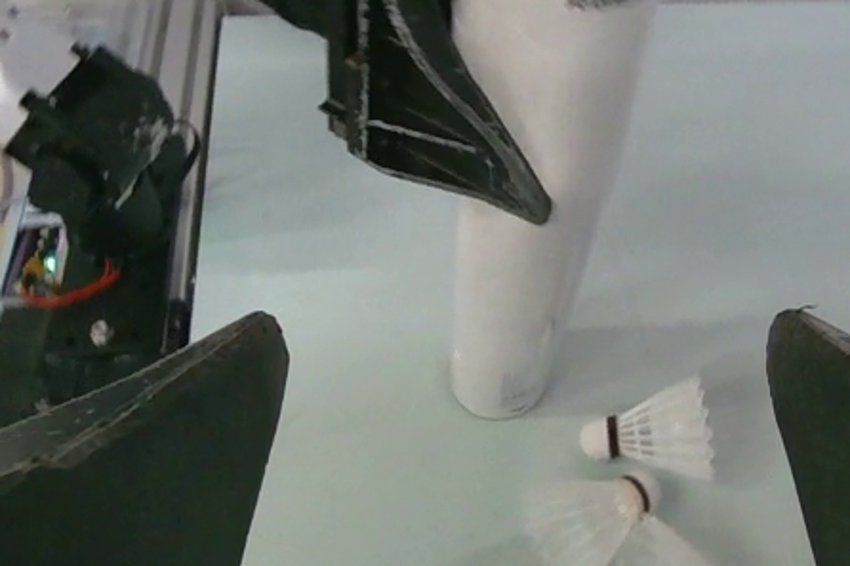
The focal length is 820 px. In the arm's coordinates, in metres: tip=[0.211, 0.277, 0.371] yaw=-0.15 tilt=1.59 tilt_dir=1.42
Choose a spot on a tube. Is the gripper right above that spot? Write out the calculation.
Tube: at (549, 113)
Going straight down, the gripper lands: below the image
Offset right in the image ≈ 0.017 m
Offset up in the image ≈ 0.144 m
Image right, in the arm's axes = (cos(yaw), sin(yaw)) = (cos(-0.15), sin(-0.15)) = (0.989, -0.149)
Image up, in the arm's axes = (-sin(yaw), cos(yaw)) = (0.149, 0.989)
Move = offset right × image right + offset up × image up = 0.017 × (0.989, -0.149) + 0.144 × (0.149, 0.989) = (0.038, 0.140) m
New position = tip + move = (0.211, 0.277) + (0.038, 0.140) = (0.249, 0.417) m
Length of the move = √(0.038² + 0.140²) = 0.145 m
Lined up (within 0.02 m)? 0.145 ≥ 0.02, so no
